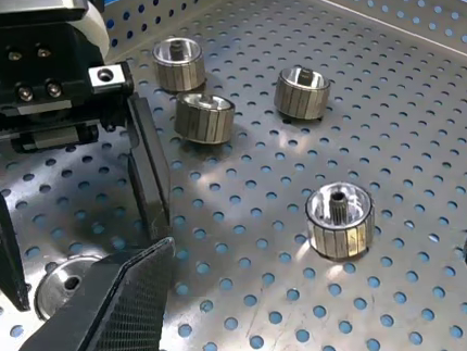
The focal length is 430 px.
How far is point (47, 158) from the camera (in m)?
0.260
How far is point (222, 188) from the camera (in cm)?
25.4
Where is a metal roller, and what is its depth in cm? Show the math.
Pixel: (301, 98)
Edges: (276, 87), (327, 99)
Size in the image = sqrt((327 - 276)**2 + (99 - 87)**2) = 52 px
Real size ~ 3.5 cm
Depth = focal length * real size / size in the image = 430 * 3.5 / 52 = 28.9 cm
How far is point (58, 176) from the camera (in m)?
0.251
